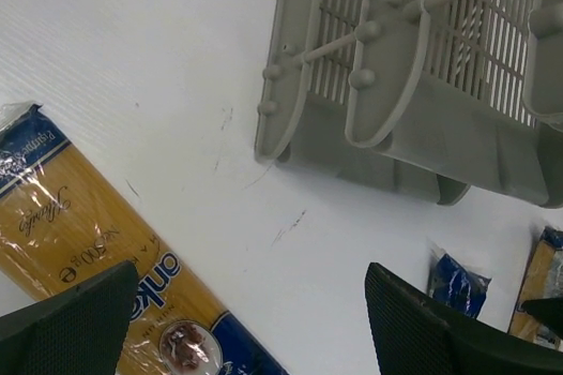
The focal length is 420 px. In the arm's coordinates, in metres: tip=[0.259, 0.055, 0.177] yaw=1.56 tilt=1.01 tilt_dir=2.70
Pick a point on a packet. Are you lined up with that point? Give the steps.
Packet: pixel (16, 189)
Spot straight below the gripper: (131, 242)
Gap right in the picture: about -0.065 m
Gap up in the picture: about 0.031 m
Picture right, in the arm's axes = (cos(yaw), sin(yaw)) = (cos(1.56), sin(1.56)) = (0.011, 1.000)
Picture up, in the arm's axes = (-sin(yaw), cos(yaw)) = (-1.000, 0.011)
Move = gap right * picture right + gap up * picture up = -0.065 * (0.011, 1.000) + 0.031 * (-1.000, 0.011) = (-0.032, -0.065) m
Goal = tip + move = (0.259, 0.055) + (-0.032, -0.065) = (0.227, -0.010) m
Distance to move = sqrt((-0.032)^2 + (-0.065)^2) = 0.072 m
Lined up (within 0.02 m)? 0.072 >= 0.02, so no
